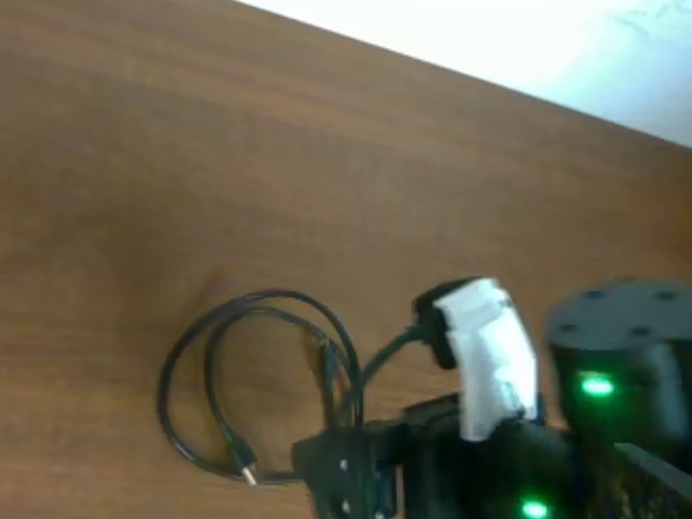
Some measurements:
Which of pixel (x=640, y=220) and pixel (x=283, y=460) is at the front, depth-wise? Answer: pixel (x=283, y=460)
Which of pixel (x=188, y=1) and pixel (x=562, y=309) is at the front, depth-wise? Answer: pixel (x=562, y=309)
Quick one: depth of pixel (x=321, y=207)? Answer: about 61.7 cm
